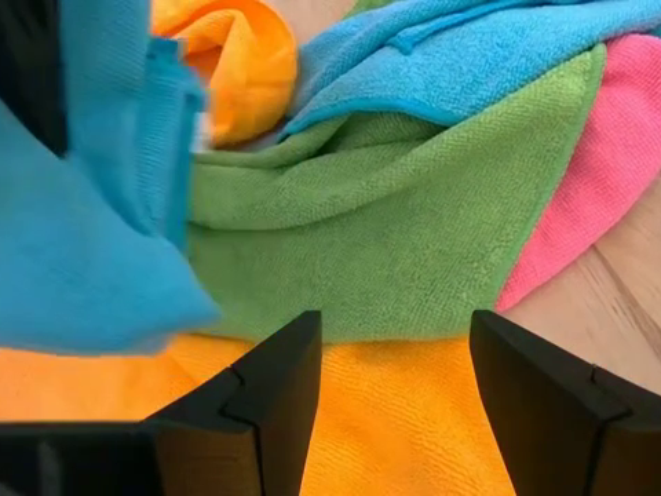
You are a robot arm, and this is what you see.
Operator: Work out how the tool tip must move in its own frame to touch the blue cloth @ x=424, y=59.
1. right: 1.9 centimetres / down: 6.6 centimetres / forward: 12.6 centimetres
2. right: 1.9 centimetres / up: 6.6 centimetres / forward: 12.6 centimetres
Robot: 2
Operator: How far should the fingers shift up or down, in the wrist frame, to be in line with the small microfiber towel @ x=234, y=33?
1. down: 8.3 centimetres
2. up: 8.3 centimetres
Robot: 2
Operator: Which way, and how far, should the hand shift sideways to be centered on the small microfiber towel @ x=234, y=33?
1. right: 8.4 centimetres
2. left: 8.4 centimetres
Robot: 2
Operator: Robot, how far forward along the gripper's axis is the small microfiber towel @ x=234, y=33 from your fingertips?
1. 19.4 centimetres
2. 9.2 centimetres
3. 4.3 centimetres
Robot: 1
